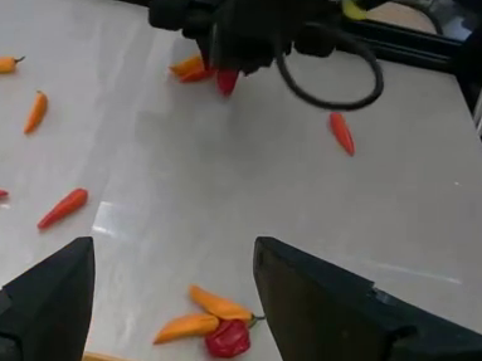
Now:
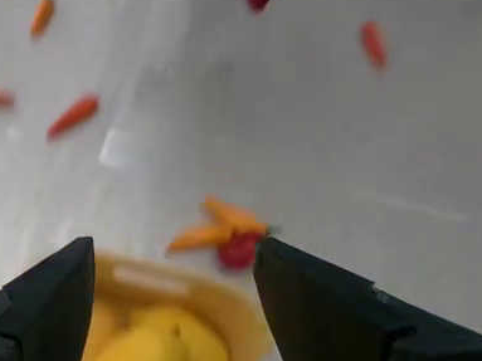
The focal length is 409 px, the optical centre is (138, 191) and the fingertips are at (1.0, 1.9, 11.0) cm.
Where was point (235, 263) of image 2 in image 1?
[221, 354]
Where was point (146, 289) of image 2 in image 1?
out of view
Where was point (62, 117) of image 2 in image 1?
[53, 211]
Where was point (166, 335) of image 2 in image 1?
out of view
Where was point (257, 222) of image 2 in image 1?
[241, 309]
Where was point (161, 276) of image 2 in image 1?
out of view
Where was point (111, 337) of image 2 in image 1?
out of view
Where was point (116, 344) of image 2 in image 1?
out of view
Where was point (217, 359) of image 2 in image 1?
out of view
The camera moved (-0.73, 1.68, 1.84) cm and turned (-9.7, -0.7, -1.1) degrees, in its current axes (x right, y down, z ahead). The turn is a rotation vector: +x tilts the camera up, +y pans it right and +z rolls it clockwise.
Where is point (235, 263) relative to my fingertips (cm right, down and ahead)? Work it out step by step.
In image 1: (221, 354)
Lens distortion: small
Corrected for the turn = (221, 354) rotated by (9.7, 0.7, 1.1) degrees = (220, 280)
Disparity in y = 280 - 263 = 17 px
Pixels from centre = 280 - 191 = 89 px
Depth = (focal length * move down - pixels from centre * move ahead) / disparity = (409 * 1.68 - 89 * 1.84) / 17 = (687.12 - 163.76) / 17 = 523.36 / 17 = 30.8 cm
Right of the camera = (x - centre x) * depth / focal length = (235 - 138) * 30.8 / 409 = 7.3 cm
Down from the camera = (y - centre y) * depth / focal length = (263 - 191) * 30.8 / 409 = 5.4 cm
Offset = (right, down, depth) - fingertips = (7.3, 5.4, 30.8) - (1.0, 1.9, 11.0) = (6.3, 3.5, 19.8) cm
Between the fingers? no
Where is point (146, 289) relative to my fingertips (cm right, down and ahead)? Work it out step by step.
In image 1: out of view, so can't triangulate
Estimated depth ≈ 25.0 cm
Right of the camera = (x - centre x) * depth / focal length = (146 - 138) * 25.0 / 409 = 0.5 cm
Down from the camera = (y - centre y) * depth / focal length = (289 - 191) * 25.0 / 409 = 6.0 cm
Offset = (right, down, depth) - fingertips = (0.5, 6.0, 25.0) - (1.0, 1.9, 11.0) = (-0.5, 4.1, 14.0) cm
Between the fingers? no
